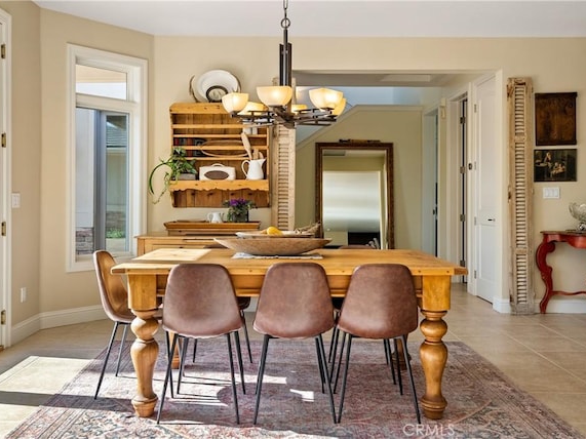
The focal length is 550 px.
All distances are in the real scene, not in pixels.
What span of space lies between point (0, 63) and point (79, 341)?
2168 mm

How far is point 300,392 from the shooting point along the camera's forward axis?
316cm

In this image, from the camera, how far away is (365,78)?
23.8 ft

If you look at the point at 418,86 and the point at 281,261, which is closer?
the point at 281,261

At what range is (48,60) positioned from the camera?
4733mm

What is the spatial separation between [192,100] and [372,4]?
1.93 m

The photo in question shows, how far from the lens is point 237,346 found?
290cm

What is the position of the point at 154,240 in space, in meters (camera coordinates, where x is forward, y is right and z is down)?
(4.84, -1.21, 0.18)

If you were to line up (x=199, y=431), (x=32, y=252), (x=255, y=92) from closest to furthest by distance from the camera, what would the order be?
(x=199, y=431), (x=32, y=252), (x=255, y=92)

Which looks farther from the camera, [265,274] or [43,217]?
[43,217]

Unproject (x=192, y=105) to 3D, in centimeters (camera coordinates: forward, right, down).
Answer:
(523, -95, -108)

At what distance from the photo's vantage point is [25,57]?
4427 mm

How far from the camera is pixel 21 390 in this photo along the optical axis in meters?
3.16

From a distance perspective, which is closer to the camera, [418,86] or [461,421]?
[461,421]

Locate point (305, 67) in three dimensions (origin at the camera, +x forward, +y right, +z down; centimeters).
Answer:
(548, 12, -151)

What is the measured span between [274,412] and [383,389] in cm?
73

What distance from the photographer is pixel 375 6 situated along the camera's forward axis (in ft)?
15.3

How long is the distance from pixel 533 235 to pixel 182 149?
352 centimetres

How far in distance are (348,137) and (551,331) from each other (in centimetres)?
487

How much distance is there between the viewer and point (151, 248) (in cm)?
484

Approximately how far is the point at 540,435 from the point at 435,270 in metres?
0.90

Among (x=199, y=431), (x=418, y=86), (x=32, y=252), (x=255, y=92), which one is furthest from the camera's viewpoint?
(x=418, y=86)

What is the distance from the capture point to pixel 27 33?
175 inches
